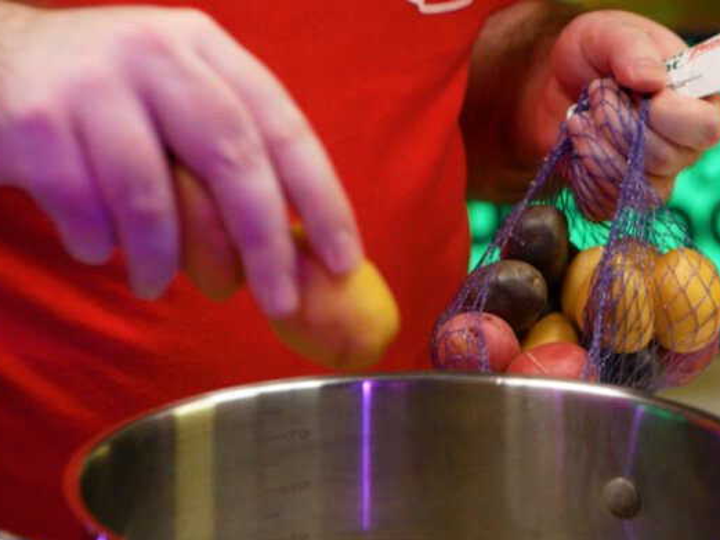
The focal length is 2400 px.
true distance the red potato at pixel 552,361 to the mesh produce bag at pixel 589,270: 0.08 m
